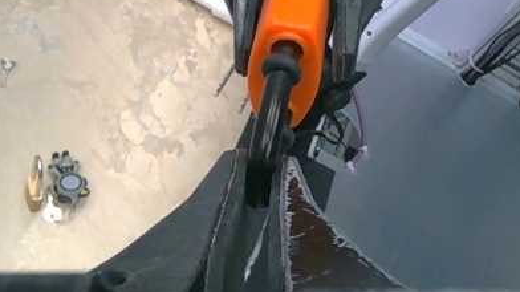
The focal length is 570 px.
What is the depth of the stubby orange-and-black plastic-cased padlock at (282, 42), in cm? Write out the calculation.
Physical size: about 1.8 cm
Endpoints: (254, 38), (324, 50)
Size in the image = sqrt((324 - 254)^2 + (50 - 38)^2) = 71 px
Distance from the camera = focal length * physical size / size in the image = 570 * 1.8 / 71 = 14.5 cm
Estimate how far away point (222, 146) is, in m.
0.674
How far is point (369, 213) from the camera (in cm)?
70.0
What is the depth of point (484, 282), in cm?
71.6
